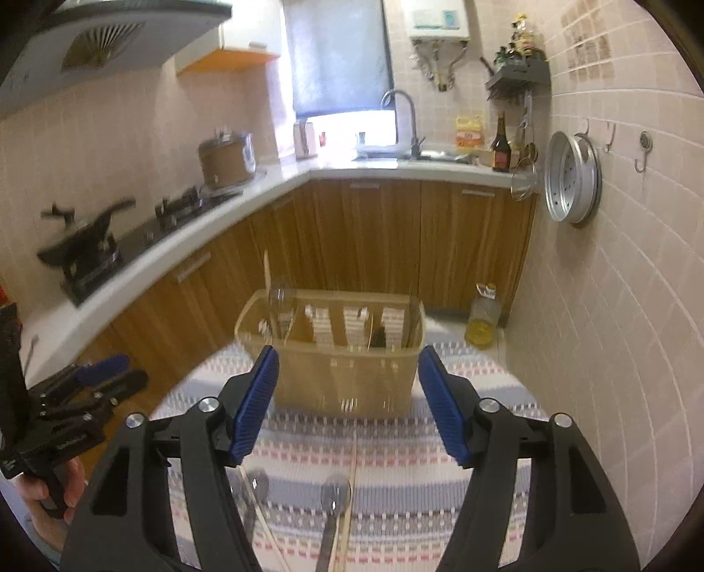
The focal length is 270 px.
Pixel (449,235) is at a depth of 45.7 in.
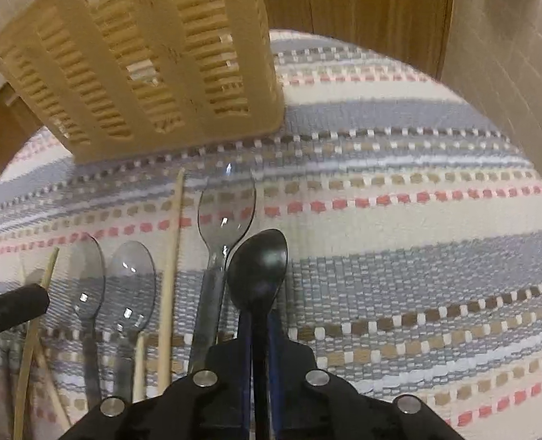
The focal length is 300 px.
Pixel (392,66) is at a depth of 9.3 in.
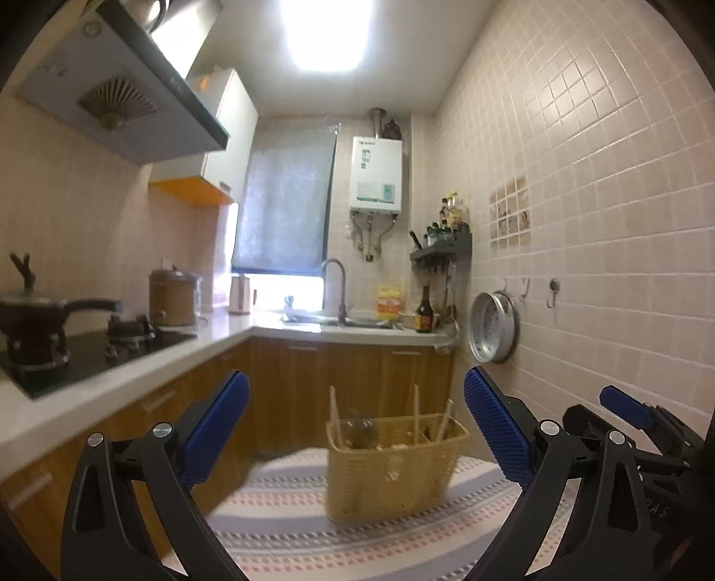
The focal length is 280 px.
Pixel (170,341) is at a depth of 30.3 in.
